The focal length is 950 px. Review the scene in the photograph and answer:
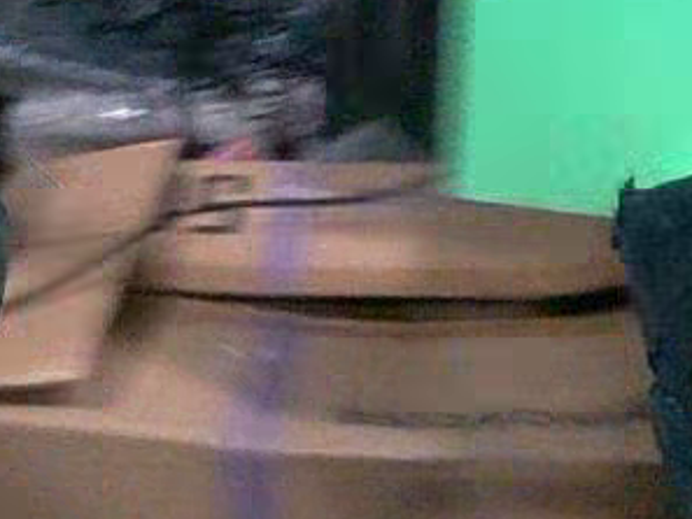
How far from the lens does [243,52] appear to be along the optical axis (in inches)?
41.64

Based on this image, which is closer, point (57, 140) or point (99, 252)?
point (99, 252)

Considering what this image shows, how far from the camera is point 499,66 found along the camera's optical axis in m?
0.39

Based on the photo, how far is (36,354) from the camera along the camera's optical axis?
0.58m

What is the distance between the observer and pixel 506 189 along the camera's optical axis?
1.366ft

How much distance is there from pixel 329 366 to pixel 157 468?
116 mm

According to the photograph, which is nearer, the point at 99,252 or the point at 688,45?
the point at 688,45

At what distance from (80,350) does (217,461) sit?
114 mm

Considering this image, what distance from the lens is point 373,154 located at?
91.1cm

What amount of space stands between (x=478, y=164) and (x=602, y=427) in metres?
0.19

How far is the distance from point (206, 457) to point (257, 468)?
30 mm

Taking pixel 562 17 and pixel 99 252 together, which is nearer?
pixel 562 17

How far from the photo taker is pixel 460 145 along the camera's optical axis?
41.1 cm

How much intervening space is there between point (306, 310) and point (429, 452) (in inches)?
5.33

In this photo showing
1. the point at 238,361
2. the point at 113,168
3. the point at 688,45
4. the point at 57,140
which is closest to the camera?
the point at 688,45

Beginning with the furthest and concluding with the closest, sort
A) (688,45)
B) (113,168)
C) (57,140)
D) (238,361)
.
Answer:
(57,140)
(113,168)
(238,361)
(688,45)

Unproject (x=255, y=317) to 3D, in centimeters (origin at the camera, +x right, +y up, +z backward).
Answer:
(-5.9, -3.7, -61.5)

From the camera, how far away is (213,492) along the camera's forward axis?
56.0 cm

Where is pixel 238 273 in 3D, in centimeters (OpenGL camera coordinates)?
(-7.3, -0.9, -64.3)

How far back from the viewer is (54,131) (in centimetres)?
102.3

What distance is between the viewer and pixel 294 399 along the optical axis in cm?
55.9

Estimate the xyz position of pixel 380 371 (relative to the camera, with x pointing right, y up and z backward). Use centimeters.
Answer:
(1.9, -6.4, -57.1)

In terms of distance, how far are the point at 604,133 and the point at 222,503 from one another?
312mm
